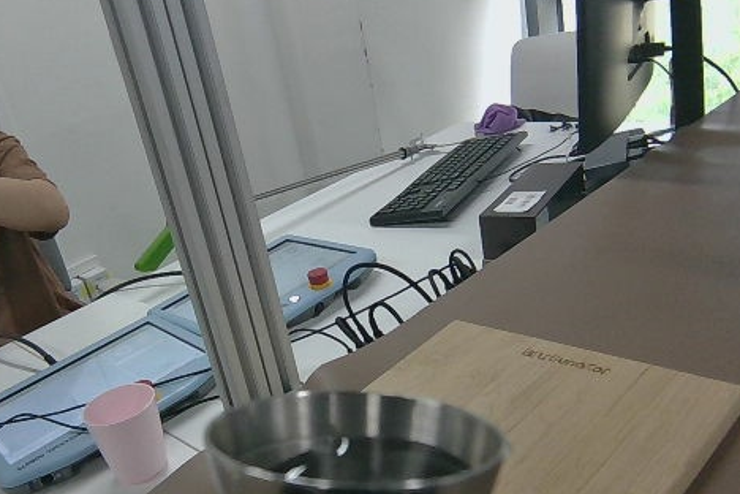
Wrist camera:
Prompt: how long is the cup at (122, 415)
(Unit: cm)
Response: 10.1 cm

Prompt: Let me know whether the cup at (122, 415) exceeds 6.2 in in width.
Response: no

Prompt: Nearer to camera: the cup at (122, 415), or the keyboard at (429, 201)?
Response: the cup

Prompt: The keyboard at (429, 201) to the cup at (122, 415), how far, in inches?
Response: 27.5 in

